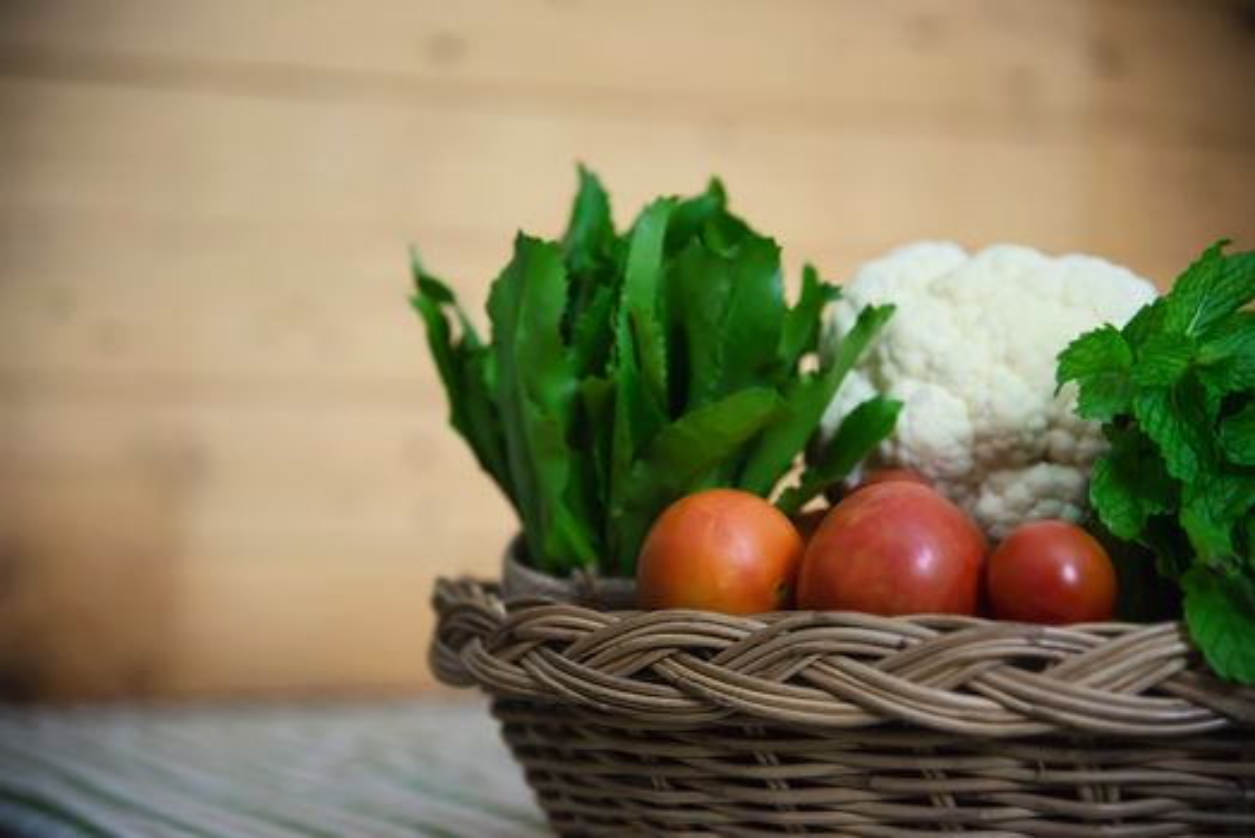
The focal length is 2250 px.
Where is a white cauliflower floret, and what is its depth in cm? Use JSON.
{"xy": [985, 372], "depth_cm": 88.8}
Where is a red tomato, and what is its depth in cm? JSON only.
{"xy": [894, 554], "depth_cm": 75.6}
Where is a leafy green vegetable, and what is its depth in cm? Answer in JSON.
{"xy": [645, 377], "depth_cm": 87.7}
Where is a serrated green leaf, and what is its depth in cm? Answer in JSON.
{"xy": [537, 401], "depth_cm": 89.3}
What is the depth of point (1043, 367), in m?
0.876
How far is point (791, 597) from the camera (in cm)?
80.0
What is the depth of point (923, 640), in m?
0.721
